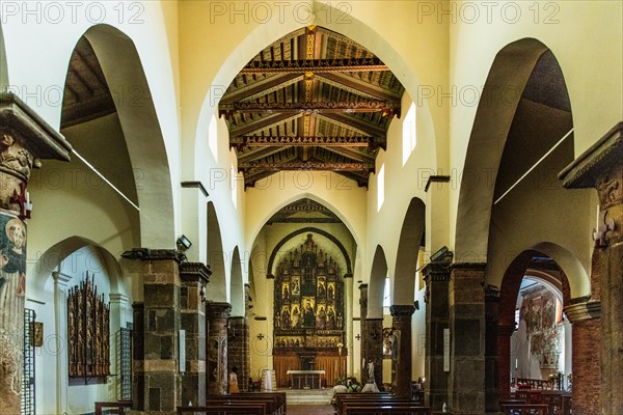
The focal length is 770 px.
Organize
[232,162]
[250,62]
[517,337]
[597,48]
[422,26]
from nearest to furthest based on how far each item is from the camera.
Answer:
1. [597,48]
2. [422,26]
3. [250,62]
4. [232,162]
5. [517,337]

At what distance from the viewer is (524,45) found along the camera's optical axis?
9.37 m

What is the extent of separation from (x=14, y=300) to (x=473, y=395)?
8163mm

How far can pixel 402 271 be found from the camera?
63.3ft

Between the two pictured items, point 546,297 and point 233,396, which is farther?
point 546,297

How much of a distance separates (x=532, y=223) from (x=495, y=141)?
3.03 meters

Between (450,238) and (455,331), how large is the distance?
163 cm

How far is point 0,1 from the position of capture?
567 cm

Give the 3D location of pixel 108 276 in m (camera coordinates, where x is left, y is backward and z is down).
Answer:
(5.29, -19.97, 1.80)

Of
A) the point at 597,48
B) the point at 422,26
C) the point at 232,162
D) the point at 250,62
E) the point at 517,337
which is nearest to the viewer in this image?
the point at 597,48

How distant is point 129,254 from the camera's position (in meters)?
12.2

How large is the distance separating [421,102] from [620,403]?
834 centimetres

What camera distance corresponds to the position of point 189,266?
13031mm

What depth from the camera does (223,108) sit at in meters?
19.6

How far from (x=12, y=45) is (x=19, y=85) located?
305 mm

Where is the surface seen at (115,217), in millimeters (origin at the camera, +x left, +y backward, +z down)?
(3639, -14250, 183)

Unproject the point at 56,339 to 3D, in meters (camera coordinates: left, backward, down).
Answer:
(5.72, -17.19, 2.97)

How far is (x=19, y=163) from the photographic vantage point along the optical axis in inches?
215

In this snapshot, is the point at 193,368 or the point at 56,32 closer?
the point at 56,32

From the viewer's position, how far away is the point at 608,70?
584cm

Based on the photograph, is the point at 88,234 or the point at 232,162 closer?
the point at 88,234

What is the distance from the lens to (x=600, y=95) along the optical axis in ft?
19.6

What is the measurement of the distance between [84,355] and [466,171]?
1109 cm
